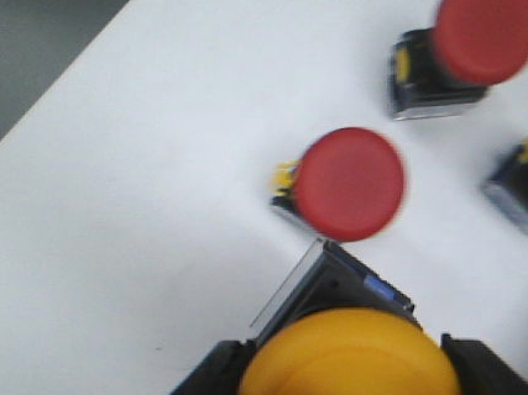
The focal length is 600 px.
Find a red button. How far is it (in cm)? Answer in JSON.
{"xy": [348, 189], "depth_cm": 19.6}
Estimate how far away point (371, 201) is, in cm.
19.8
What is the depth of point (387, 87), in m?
0.275
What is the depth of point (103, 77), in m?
0.257
